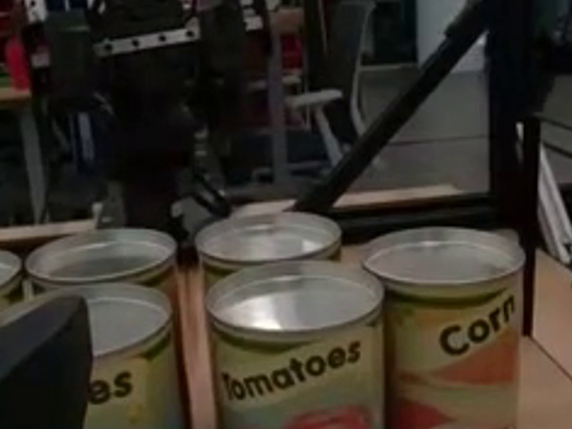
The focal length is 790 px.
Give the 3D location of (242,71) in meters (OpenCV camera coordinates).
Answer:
(-0.033, -0.106, 0.587)

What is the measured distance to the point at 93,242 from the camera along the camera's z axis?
379 mm

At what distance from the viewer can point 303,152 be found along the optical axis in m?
2.992

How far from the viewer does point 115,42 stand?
0.583 m

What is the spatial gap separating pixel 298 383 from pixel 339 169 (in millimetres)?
507

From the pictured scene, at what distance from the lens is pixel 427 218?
0.818 meters

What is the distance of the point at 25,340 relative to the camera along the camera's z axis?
90mm

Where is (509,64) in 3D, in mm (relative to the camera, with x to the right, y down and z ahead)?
(211, -141, 740)

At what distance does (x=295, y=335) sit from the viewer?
0.896 feet

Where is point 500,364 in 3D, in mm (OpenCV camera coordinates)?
(86, 60, 315)

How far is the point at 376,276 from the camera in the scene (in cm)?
31.1

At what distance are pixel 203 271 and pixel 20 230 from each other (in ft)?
1.853

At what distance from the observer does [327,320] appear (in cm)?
28.0

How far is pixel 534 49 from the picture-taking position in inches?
29.18
